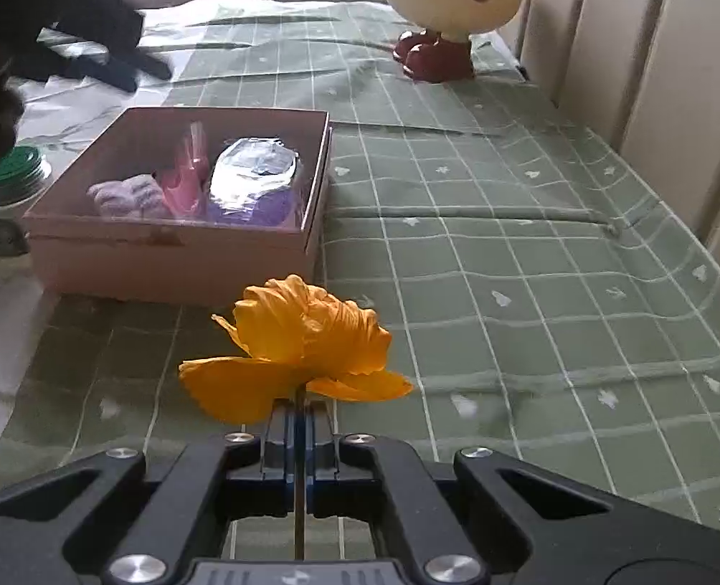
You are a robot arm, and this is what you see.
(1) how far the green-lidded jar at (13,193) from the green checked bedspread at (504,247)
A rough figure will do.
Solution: 39 cm
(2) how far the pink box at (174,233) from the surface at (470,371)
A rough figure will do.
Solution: 20 cm
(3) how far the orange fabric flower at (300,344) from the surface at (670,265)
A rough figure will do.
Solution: 40 cm
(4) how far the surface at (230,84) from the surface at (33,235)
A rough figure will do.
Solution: 45 cm
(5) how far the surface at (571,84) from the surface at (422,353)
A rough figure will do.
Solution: 51 cm
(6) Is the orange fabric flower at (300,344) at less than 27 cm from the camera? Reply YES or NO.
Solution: YES
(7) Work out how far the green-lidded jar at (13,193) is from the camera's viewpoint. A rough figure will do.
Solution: 34 cm
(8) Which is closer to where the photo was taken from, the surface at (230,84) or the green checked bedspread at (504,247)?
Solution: The green checked bedspread at (504,247)
